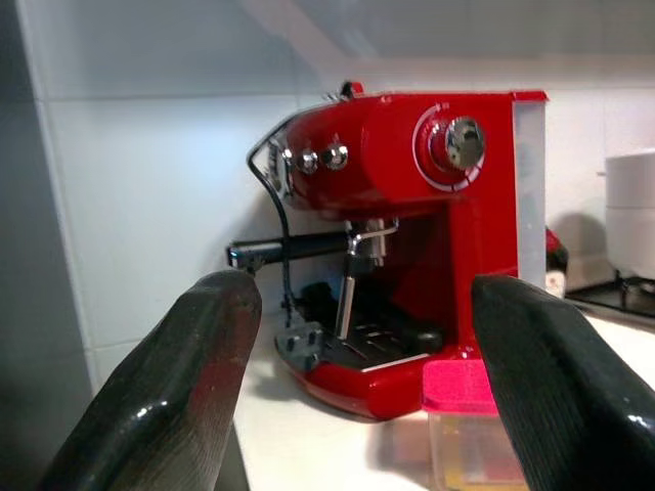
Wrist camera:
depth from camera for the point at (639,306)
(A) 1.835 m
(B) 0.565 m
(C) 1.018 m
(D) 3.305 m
(B)
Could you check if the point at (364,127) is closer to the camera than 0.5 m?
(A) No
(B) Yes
(B)
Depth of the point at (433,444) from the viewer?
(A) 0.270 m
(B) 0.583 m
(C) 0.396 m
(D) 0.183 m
(A)
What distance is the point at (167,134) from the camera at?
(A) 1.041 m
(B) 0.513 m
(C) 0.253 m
(B)
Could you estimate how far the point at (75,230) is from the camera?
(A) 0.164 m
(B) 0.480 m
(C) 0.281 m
(B)
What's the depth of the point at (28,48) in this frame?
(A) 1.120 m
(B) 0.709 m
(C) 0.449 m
(C)
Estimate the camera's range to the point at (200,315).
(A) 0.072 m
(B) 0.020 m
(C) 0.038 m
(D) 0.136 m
(A)
